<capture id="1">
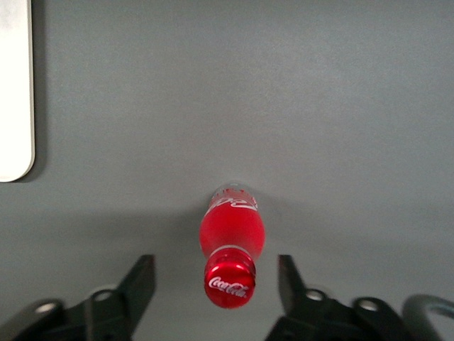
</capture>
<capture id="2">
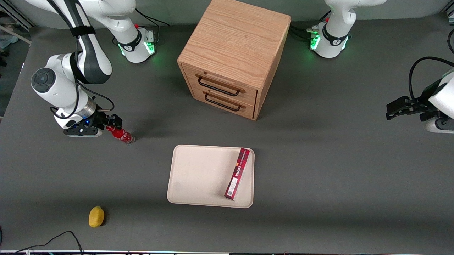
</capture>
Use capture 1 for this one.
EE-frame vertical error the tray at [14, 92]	up: 12 cm
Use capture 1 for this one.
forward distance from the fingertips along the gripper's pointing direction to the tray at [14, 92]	17 cm
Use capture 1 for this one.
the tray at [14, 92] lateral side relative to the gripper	left
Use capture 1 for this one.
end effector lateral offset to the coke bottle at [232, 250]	right: 1 cm
